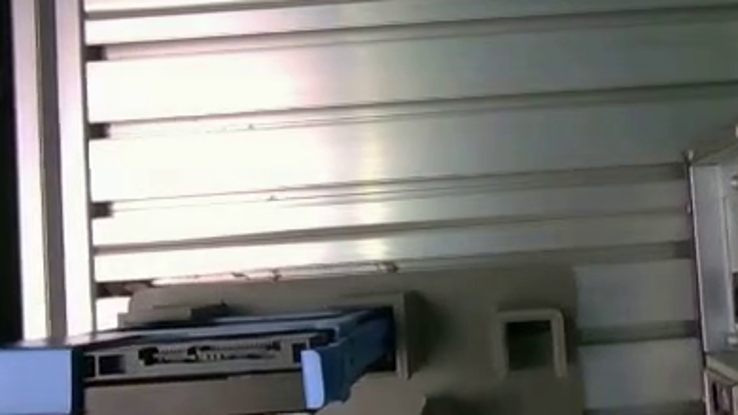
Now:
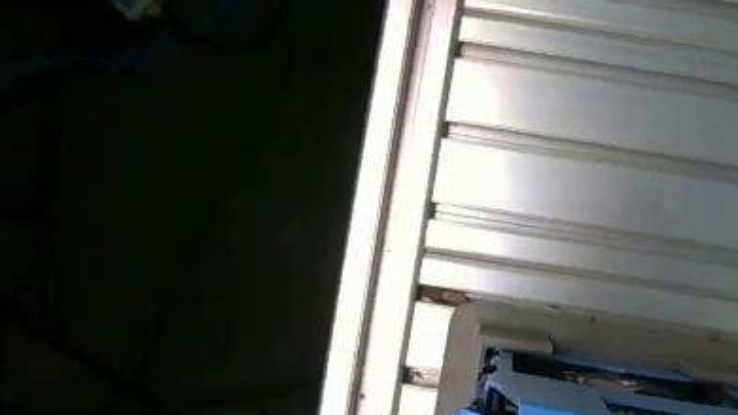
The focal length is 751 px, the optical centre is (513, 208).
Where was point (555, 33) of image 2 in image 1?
[178, 17]
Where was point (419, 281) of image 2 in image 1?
[96, 279]
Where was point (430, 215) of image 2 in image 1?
[96, 214]
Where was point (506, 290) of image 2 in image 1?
[188, 270]
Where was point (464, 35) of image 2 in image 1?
[93, 38]
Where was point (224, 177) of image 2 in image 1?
hidden
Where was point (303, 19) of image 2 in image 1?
hidden
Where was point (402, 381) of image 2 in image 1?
hidden
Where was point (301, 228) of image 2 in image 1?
hidden
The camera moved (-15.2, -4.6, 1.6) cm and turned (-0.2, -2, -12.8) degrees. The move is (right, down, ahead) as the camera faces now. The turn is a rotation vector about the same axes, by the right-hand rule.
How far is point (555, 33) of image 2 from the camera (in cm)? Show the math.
In image 1: (178, 17)
Lens distortion: small
Without the rotation = (178, 17) rotated by (0.2, 2, 12.8) degrees = (258, -49)
Disparity in x = 258 - 555 = -297 px
Pixels from centre = 258 - 513 = -255 px
Depth = (focal length * move right - pixels from centre * move ahead) / disparity = (751 * (-15.2) - (-255) * 1.6) / (-297) = (-11415.2 - (-408)) / (-297) = -11007.2 / (-297) = 37.1 cm
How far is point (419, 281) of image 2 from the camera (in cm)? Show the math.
In image 1: (96, 279)
Lens distortion: small
Without the rotation = (96, 279) rotated by (0.2, 2, 12.8) degrees = (125, 186)
Disparity in x = 125 - 419 = -294 px
Pixels from centre = 125 - 513 = -388 px
Depth = (focal length * move right - pixels from centre * move ahead) / disparity = (751 * (-15.2) - (-388) * 1.6) / (-294) = (-11415.2 - (-620.8)) / (-294) = -10794.4 / (-294) = 36.7 cm
